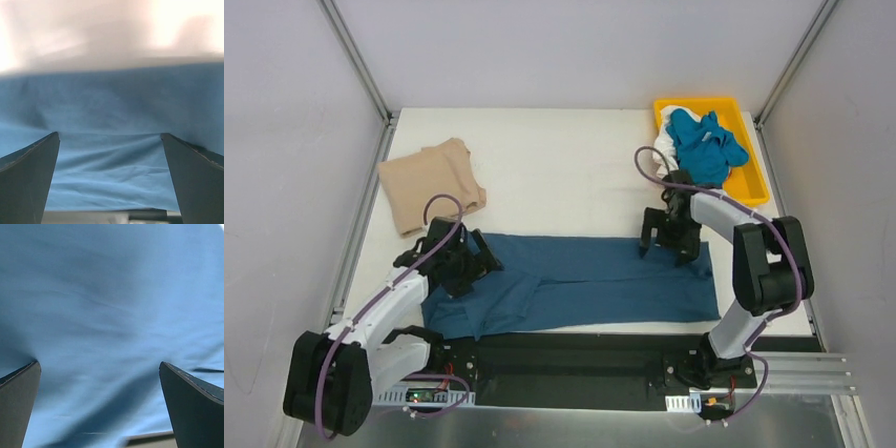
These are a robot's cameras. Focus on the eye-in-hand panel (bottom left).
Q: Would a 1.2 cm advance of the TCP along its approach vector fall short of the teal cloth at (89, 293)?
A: Yes
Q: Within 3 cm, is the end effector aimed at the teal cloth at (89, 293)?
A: No
